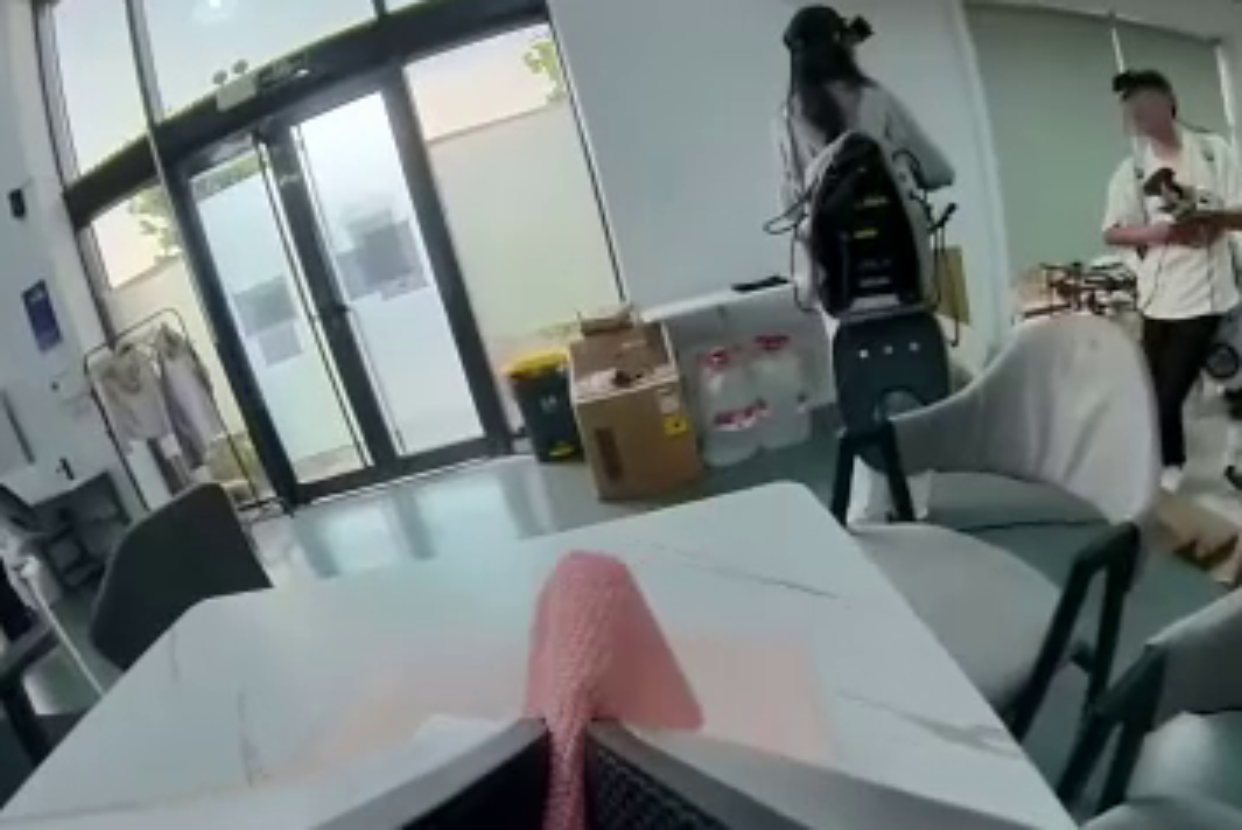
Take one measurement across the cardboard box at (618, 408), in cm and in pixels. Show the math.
Actual span ≈ 43.9 cm
Edge pixels: (580, 418), (685, 392)
Span in the image = sqrt((685 - 580)^2 + (418 - 392)^2) = 108 px
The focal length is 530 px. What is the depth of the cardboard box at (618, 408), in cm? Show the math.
Depth = focal length * actual span / span in the image = 530 * 43.9 / 108 = 215.4 cm
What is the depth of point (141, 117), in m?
2.404
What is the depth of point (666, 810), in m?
0.076
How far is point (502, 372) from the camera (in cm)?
304.7
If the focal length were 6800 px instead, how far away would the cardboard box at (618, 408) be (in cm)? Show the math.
Depth = focal length * actual span / span in the image = 6800 * 43.9 / 108 = 2764.1 cm
